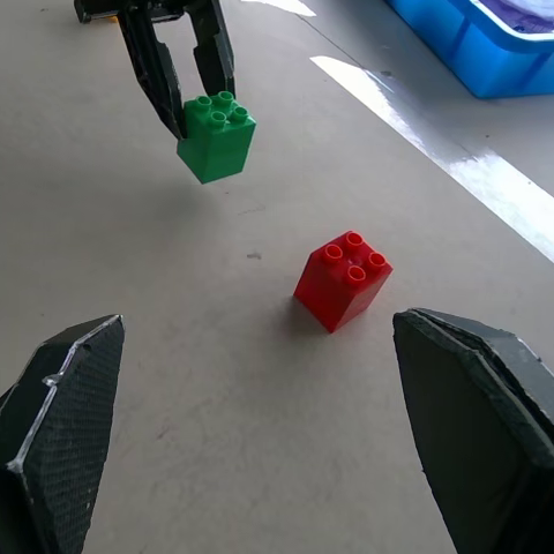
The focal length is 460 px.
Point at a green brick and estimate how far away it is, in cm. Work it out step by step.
Location: (216, 136)
Edges: (209, 181), (224, 92)
Apparent size = sqrt((224 - 209)^2 + (181 - 92)^2) = 90 px
Real size ≈ 4.9 cm
Depth = focal length * real size / apparent size = 460 * 4.9 / 90 = 25.0 cm
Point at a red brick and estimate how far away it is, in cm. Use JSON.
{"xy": [344, 277], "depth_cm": 20.8}
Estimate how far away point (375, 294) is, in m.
0.247
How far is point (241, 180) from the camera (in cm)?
28.6
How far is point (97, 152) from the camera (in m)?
0.286
